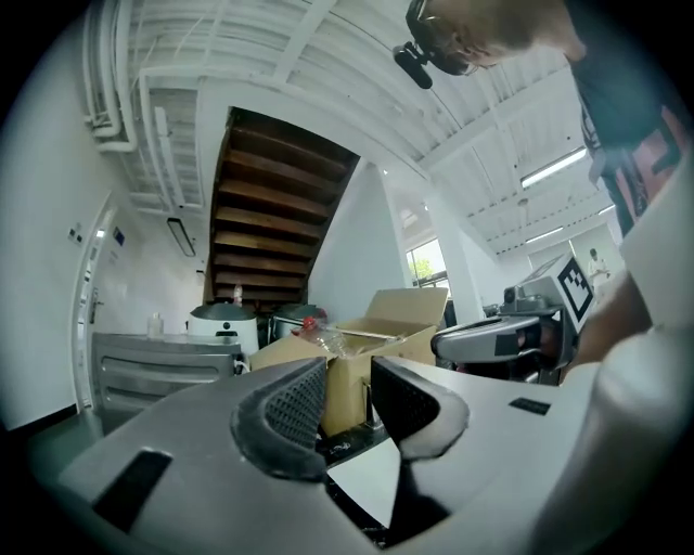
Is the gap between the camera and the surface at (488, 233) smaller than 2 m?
no

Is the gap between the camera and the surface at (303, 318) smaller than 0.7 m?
no

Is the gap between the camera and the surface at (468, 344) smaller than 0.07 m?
no

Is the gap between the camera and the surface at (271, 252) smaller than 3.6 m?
yes

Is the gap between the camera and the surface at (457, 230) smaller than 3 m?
yes

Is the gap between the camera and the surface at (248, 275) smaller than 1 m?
no

